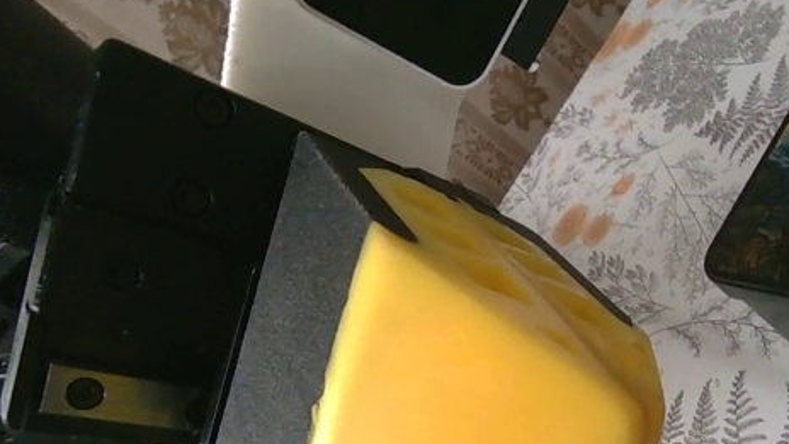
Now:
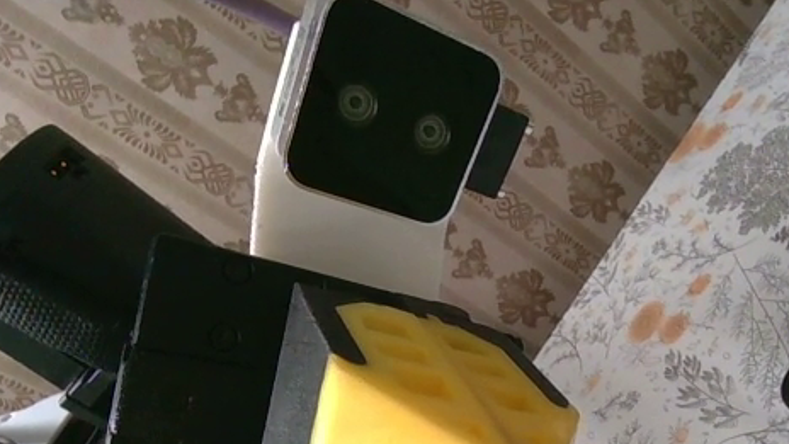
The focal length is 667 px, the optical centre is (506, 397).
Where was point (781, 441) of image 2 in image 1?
[703, 332]
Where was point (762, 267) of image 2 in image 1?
[686, 163]
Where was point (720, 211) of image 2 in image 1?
[644, 110]
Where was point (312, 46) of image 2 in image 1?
out of view
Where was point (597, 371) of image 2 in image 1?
hidden
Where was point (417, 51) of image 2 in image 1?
moved
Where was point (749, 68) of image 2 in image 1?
out of view
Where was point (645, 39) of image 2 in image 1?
out of view
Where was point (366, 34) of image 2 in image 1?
moved
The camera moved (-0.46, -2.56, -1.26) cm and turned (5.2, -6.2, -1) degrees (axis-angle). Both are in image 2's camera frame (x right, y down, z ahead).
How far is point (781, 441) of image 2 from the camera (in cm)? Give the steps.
Same point in image 1: (703, 332)
Lens distortion: small
Without the rotation = (703, 332) rotated by (-5.2, 6.2, 1) degrees = (784, 396)
Parallax in y = 396 - 441 = -45 px
Pixels from centre = 396 - 397 = -1 px
Depth = (focal length * move down - pixels from centre * move ahead) / parallax = (667 * (-2.56) - (-1) * (-1.26)) / (-45) = (-1707.52 - 1.26) / (-45) = -1708.78 / (-45) = 38.0 cm
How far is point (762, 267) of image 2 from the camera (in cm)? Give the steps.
Same point in image 1: (686, 163)
Lens distortion: small
Without the rotation = (686, 163) rotated by (-5.2, 6.2, 1) degrees = (764, 226)
Parallax in y = 226 - 267 = -41 px
Pixels from centre = 226 - 397 = -171 px
Depth = (focal length * move down - pixels from centre * move ahead) / parallax = (667 * (-2.56) - (-171) * (-1.26)) / (-41) = (-1707.52 - 215.46) / (-41) = -1922.98 / (-41) = 46.9 cm
